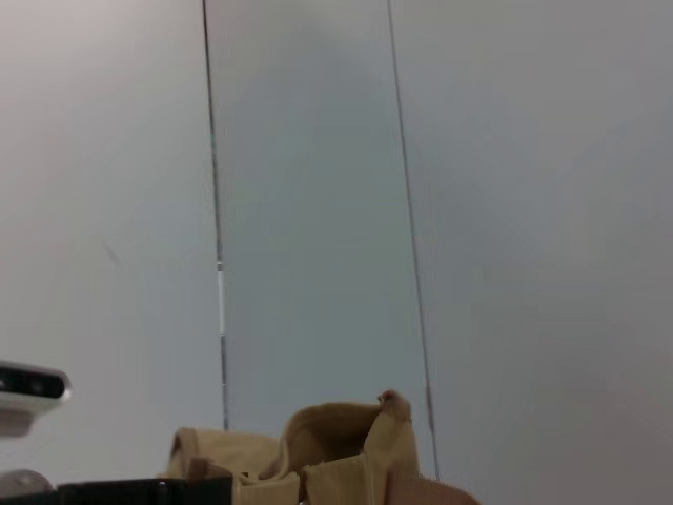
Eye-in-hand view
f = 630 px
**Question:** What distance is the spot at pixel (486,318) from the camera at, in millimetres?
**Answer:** 651

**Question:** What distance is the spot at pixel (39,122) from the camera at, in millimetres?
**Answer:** 867

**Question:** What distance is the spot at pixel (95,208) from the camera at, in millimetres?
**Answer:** 891

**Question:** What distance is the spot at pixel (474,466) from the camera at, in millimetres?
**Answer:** 646

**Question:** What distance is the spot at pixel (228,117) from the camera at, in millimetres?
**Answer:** 1003

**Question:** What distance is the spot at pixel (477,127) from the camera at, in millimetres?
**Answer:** 675

